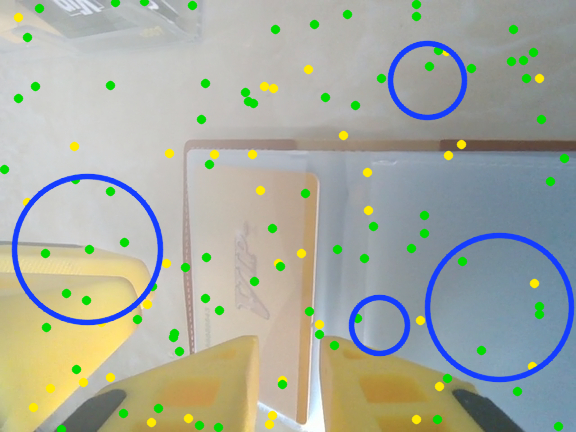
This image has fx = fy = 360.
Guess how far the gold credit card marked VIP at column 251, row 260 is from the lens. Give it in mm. 123 millimetres from the camera.
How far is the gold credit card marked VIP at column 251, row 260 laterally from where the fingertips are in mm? Roughly 13 millimetres left for the gold credit card marked VIP at column 251, row 260.
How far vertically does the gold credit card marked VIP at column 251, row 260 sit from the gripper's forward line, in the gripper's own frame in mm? That's 6 millimetres up, gripper frame.
